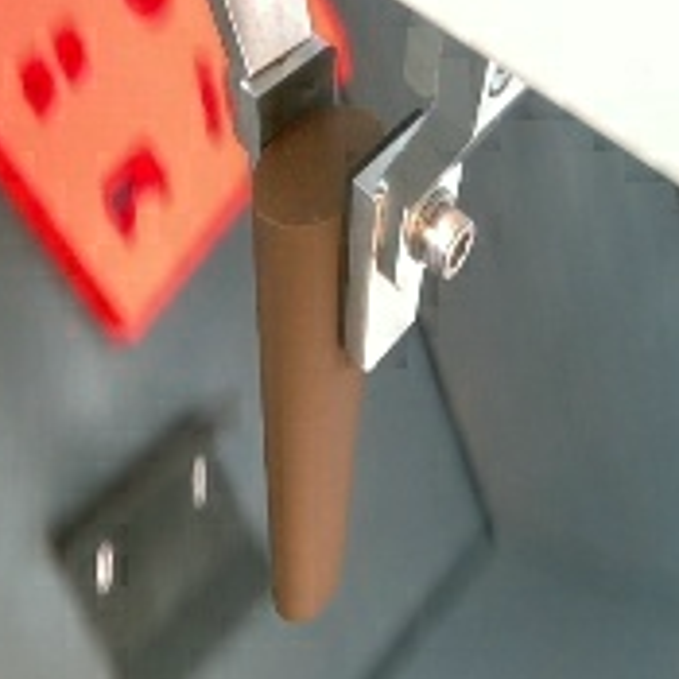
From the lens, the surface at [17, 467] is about 14.1 inches away.
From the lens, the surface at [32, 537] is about 14.1 inches away.
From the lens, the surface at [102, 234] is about 13.8 inches away.
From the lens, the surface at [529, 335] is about 20.6 inches away.
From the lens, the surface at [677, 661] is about 20.2 inches away.
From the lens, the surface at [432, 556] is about 21.1 inches away.
